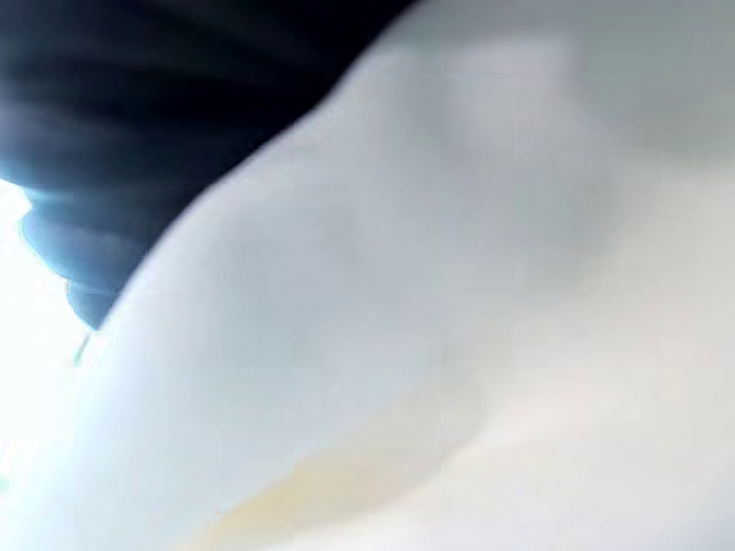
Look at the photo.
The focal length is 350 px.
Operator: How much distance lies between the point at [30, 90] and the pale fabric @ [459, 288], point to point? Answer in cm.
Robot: 8
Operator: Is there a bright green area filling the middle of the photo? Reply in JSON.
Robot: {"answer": "no"}
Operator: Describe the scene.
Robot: The view is very blurry and close up, with a large pale, soft-looking surface filling most of it. A dark, fabric-like shape with folds covers the upper left, beside a very bright white area at the left edge. A faint yellowish patch shows near the bottom.
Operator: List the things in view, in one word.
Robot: Fabric
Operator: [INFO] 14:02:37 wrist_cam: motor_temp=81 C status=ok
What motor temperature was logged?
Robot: The logged motor temperature was 81 C.
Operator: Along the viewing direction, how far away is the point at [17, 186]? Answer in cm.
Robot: 6
